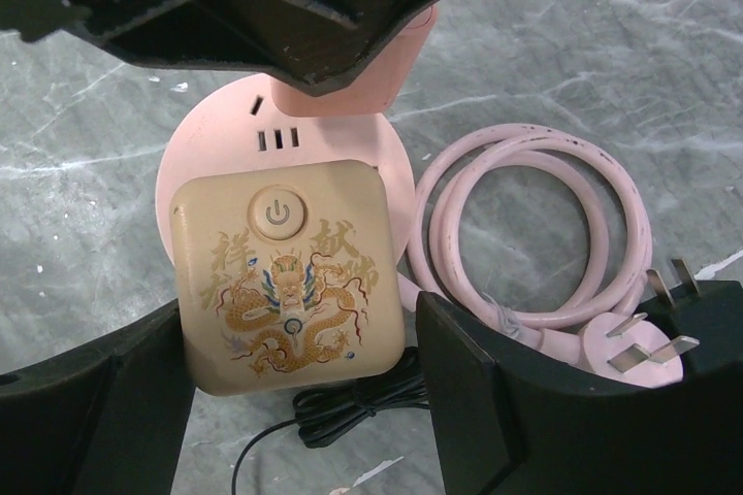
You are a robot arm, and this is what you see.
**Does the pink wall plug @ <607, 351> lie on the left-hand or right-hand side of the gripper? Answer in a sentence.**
The side of the gripper that the pink wall plug @ <607, 351> is on is the right.

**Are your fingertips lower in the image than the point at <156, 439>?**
No.

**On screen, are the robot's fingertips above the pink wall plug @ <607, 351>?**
Yes.

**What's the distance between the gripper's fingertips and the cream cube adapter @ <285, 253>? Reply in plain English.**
Distance from the fingertips to the cream cube adapter @ <285, 253>: 0.042 metres.

